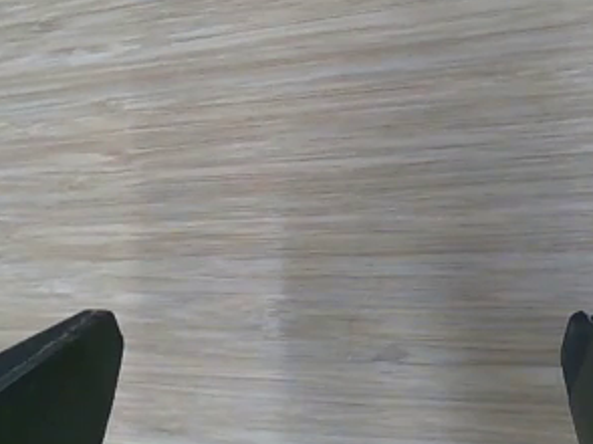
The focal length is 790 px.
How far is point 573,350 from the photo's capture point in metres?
0.17

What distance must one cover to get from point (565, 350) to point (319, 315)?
0.07m

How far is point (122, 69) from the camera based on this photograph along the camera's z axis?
245 mm

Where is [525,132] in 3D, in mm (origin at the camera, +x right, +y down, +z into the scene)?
(56, -22, 192)

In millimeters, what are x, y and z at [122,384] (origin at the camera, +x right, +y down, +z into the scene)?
(-52, 49, 239)

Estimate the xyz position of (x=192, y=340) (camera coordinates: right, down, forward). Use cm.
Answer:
(-2.9, 3.4, 22.9)

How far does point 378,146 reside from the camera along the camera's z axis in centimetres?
20.8

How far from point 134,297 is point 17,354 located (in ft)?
0.39

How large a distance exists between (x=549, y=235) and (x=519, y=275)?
12 millimetres

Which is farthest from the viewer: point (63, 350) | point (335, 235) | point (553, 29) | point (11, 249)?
point (11, 249)

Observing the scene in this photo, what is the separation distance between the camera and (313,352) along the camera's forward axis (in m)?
0.21

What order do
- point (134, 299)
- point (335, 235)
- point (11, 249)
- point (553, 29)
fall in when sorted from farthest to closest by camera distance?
point (11, 249)
point (134, 299)
point (335, 235)
point (553, 29)

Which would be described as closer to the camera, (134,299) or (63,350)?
(63,350)

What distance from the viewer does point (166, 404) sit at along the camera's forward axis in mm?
232

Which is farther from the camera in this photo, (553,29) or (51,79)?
(51,79)

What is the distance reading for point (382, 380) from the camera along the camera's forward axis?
20.4 centimetres

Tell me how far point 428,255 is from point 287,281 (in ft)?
0.13

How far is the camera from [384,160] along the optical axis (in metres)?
0.21

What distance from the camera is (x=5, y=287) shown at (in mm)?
261

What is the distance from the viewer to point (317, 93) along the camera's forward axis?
0.710 feet

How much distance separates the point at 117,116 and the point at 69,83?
0.02 meters

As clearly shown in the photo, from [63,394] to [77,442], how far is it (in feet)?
0.04

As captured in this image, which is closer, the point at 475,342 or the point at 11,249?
the point at 475,342
